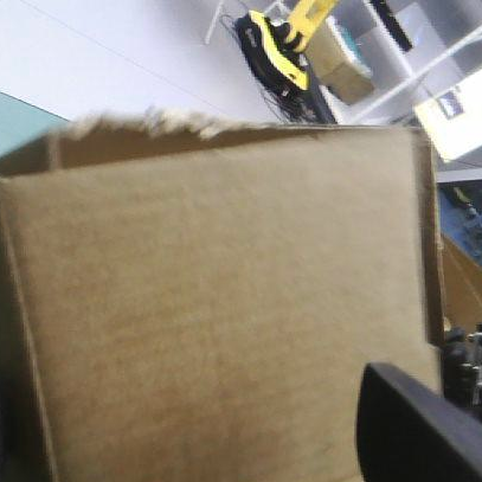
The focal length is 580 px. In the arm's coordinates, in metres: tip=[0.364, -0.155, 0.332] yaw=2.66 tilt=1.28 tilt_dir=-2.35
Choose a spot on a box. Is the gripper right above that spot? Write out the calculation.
Box: pixel (179, 289)
Spot straight below the gripper: (158, 423)
Gap right in the image ≈ -0.008 m (measured parallel to the ground, though from here the point appears right of the landing spot)
Gap up in the image ≈ 0.023 m
Image right, in the arm's axes = (cos(yaw), sin(yaw)) = (cos(2.66), sin(2.66)) = (-0.886, 0.463)
Image up, in the arm's axes = (-sin(yaw), cos(yaw)) = (-0.463, -0.886)
Move = gap right × image right + gap up × image up = -0.008 × (-0.886, 0.463) + 0.023 × (-0.463, -0.886) = (-0.004, -0.024) m
Target = tip + move = (0.364, -0.155) + (-0.004, -0.024) = (0.360, -0.179) m
Distance to move = √((-0.004)² + (-0.024)²) = 0.024 m
Lined up (within 0.02 m)? 0.024 ≥ 0.02, so no
